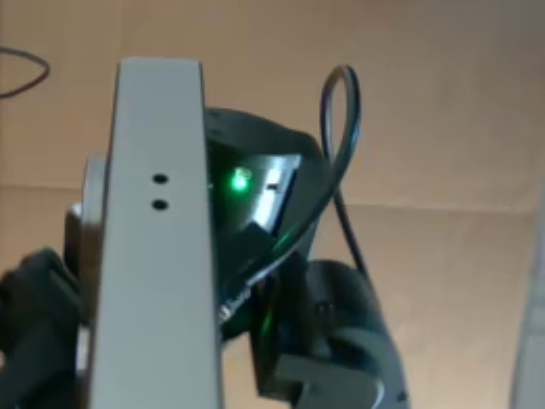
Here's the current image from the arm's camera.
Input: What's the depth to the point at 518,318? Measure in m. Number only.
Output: 1.066
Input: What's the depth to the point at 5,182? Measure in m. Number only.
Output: 0.967
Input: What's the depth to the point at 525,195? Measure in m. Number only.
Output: 1.039
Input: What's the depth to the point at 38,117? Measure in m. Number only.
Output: 0.959
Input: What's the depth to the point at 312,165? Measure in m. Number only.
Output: 0.309
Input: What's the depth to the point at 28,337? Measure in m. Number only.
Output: 0.236
